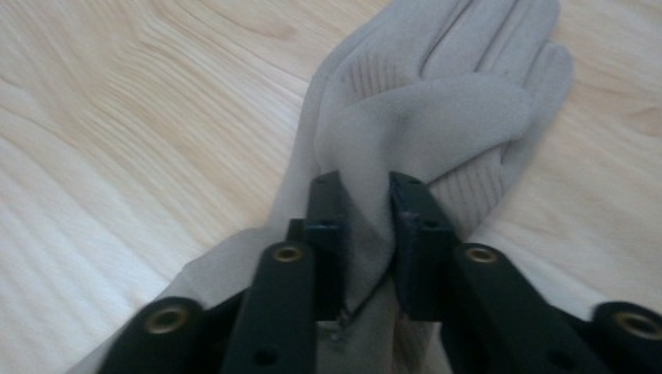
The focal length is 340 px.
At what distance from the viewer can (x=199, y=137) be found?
0.129m

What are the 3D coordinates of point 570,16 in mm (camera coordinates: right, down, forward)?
(103, -73, 144)

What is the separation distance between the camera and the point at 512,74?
0.115 meters

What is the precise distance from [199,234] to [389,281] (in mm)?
67

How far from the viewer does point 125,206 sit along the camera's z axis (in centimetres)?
12.0

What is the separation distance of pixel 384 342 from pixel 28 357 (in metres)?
0.108

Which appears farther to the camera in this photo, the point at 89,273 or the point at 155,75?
the point at 155,75

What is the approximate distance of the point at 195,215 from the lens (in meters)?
0.118

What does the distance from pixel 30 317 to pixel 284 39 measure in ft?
0.442

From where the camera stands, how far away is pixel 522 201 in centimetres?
11.3

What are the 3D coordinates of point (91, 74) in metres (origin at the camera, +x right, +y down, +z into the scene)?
(-0.100, -0.047, 0.141)

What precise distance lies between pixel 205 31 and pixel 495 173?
0.430 feet

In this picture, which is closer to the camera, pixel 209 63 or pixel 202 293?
pixel 202 293

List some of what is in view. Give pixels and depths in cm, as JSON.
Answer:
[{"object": "beige glove", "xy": [436, 109], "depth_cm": 10.4}, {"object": "worktop", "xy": [117, 117], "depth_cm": 13.3}]

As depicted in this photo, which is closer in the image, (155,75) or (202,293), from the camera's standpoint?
(202,293)

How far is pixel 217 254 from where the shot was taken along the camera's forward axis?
0.093m

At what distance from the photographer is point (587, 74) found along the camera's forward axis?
13.4 cm

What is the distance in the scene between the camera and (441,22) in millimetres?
131
